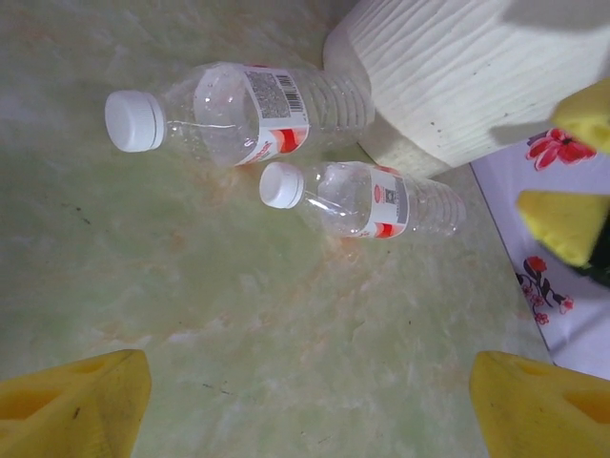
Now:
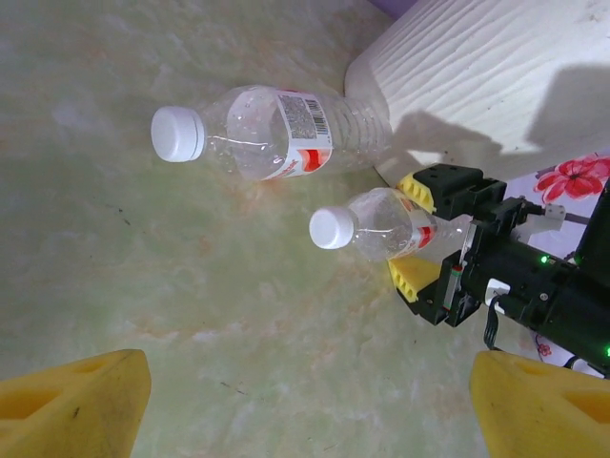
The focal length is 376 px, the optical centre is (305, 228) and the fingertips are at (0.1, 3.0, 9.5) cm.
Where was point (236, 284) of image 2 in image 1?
[215, 279]
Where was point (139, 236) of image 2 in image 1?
[102, 235]
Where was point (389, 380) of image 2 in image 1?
[384, 364]
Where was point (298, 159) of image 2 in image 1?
[272, 141]
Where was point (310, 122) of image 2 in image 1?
[282, 99]
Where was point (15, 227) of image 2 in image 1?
out of view
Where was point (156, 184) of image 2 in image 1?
[117, 177]
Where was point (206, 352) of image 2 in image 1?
[184, 354]
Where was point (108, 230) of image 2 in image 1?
[65, 231]
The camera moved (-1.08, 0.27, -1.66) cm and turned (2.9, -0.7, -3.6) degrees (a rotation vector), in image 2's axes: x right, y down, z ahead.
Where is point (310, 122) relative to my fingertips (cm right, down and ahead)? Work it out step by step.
In image 1: (282, 99)
Lens distortion: small
With the camera's turn undone = (282, 99) rotated by (-2.9, 0.7, 3.6) degrees = (294, 119)
Parallax in x = 294 − 310 = -16 px
Pixels from centre = 294 − 305 = -11 px
Depth = (focal length × move right − pixels from centre × move ahead) / parallax = (376 × (-1.08) − (-11) × (-1.66)) / (-16) = (-406.08 − 18.26) / (-16) = -424.34 / (-16) = 26.5 cm
Right of the camera = (x − centre x) × depth / focal length = (310 − 305) × 26.5 / 376 = 0.4 cm
Down from the camera = (y − centre y) × depth / focal length = (122 − 228) × 26.5 / 376 = -7.5 cm
Offset = (right, down, depth) − fingertips = (0.4, -7.5, 26.5) − (0.1, 3.0, 9.5) = (0.3, -10.5, 17.0) cm
Between the fingers? no
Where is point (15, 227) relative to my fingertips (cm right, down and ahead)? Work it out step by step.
In image 1: out of view, so can't triangulate
Depth by eye ≈ 17.9 cm
Right of the camera ≈ -14.0 cm
Down from the camera ≈ -0.1 cm
Offset = (right, down, depth) − fingertips = (-14.0, -0.1, 17.9) − (0.1, 3.0, 9.5) = (-14.1, -3.1, 8.4) cm
Between the fingers? no
